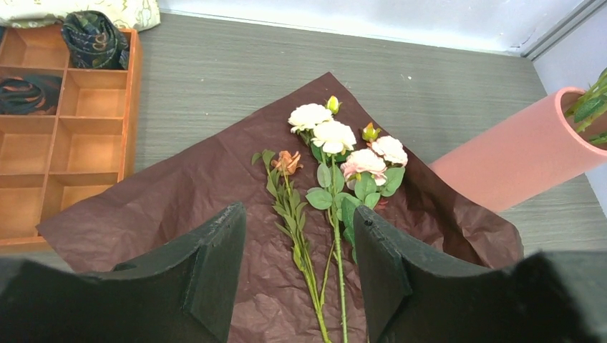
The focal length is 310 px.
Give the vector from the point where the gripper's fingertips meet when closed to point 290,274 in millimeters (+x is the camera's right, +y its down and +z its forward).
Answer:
(-16, 129, 303)

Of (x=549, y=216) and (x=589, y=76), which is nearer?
(x=549, y=216)

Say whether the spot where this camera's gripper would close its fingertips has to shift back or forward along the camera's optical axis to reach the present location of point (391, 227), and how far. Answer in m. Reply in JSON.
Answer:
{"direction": "back", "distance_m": 0.043}

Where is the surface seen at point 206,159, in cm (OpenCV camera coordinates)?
(-15.0, -2.2, 47.9)

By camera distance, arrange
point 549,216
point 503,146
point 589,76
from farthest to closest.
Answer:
point 589,76
point 549,216
point 503,146

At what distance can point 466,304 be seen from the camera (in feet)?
0.167

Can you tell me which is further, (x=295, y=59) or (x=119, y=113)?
(x=295, y=59)

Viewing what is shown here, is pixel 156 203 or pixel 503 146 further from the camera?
pixel 156 203

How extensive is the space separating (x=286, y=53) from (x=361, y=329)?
0.515 m

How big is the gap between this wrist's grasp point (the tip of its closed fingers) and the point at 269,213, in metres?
0.339

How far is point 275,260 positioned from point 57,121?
1.164 ft

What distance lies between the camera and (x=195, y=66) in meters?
0.560

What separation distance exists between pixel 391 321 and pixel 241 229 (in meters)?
0.078

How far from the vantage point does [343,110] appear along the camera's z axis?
591 millimetres

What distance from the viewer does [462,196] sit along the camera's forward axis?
0.440m

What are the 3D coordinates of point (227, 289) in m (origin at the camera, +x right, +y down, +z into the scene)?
(-0.028, 0.043, 0.114)

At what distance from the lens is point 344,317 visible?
43.3 cm

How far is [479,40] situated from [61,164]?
909mm

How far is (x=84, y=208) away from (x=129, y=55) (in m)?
0.255

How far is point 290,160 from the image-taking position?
0.479 metres

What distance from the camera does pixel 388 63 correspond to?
2.234 feet

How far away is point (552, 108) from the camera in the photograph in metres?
0.323

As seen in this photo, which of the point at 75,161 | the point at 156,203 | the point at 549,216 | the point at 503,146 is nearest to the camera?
the point at 503,146

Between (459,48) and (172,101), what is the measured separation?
0.682 meters

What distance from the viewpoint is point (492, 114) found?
69.5 cm

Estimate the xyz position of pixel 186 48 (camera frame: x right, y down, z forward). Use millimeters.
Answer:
(-217, -232, 570)

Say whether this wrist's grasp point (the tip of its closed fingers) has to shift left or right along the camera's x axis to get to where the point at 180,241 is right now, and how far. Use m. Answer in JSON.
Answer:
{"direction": "left", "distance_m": 0.036}
